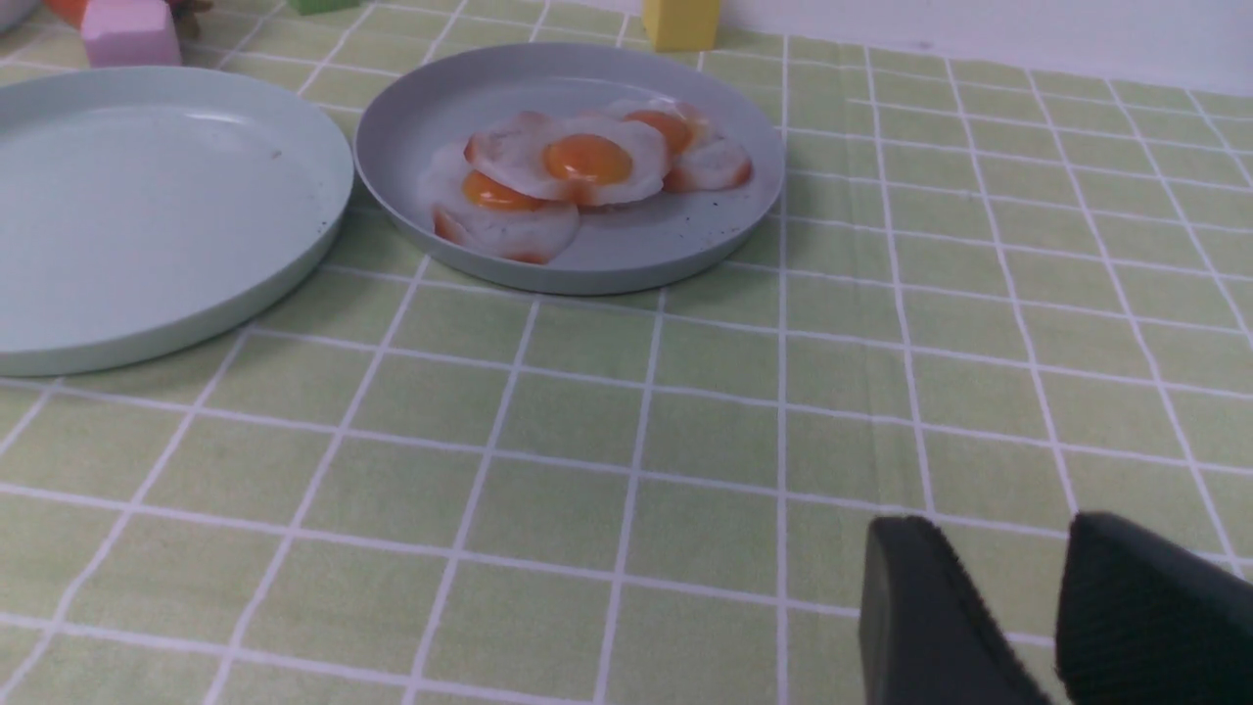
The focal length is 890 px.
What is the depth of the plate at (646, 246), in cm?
38.4
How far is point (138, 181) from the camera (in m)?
0.369
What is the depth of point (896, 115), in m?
0.475
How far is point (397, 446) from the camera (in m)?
0.284
